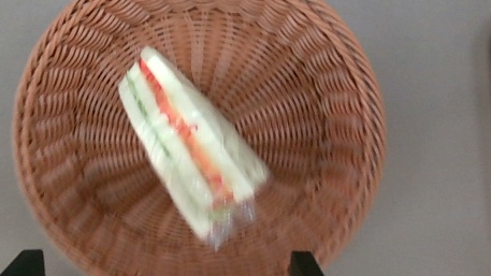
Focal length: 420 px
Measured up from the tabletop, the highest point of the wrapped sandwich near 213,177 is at 13 cm.
